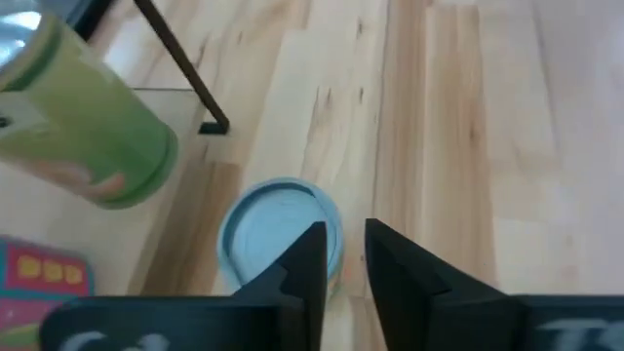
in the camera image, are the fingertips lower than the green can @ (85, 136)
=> Yes.
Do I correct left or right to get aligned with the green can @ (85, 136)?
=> Left!
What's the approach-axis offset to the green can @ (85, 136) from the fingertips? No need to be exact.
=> 0.04 m ahead.
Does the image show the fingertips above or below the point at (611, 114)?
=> The fingertips appear below the point at (611, 114) in the image.
